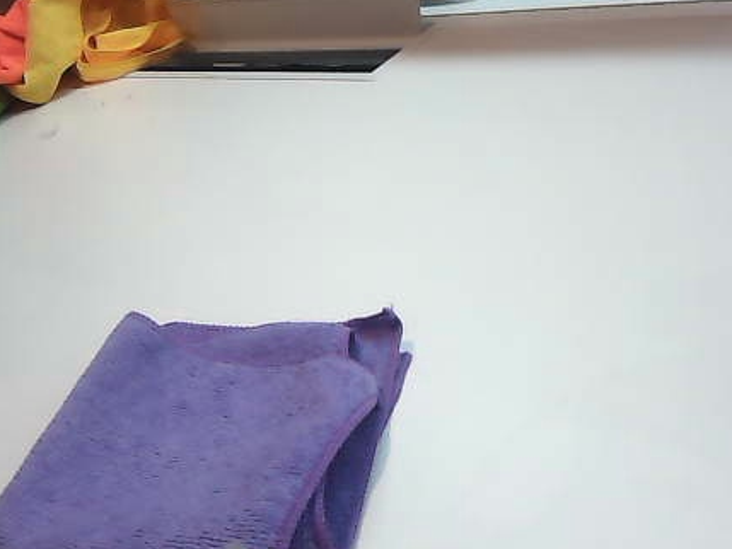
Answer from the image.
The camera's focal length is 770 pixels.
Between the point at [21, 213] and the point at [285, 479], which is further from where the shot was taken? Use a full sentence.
Comparing the point at [285, 479] with the point at [21, 213], the object at greater depth is the point at [21, 213].
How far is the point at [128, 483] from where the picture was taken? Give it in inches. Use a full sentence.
The picture puts the point at [128, 483] at a depth of 12.5 inches.
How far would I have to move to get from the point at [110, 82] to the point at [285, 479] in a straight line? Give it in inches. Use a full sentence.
Measured point to point, the point at [110, 82] and the point at [285, 479] are 29.5 inches apart.
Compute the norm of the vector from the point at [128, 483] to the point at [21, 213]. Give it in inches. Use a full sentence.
Between the point at [128, 483] and the point at [21, 213], the distance is 15.6 inches.
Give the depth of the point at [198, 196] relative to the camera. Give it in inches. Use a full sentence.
The point at [198, 196] sits 22.9 inches from the camera.
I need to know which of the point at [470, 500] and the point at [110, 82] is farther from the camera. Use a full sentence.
Between the point at [110, 82] and the point at [470, 500], the one that lies farther from the camera is the point at [110, 82].
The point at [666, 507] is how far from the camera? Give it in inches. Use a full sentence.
The distance from the camera to the point at [666, 507] comes out to 10.9 inches.
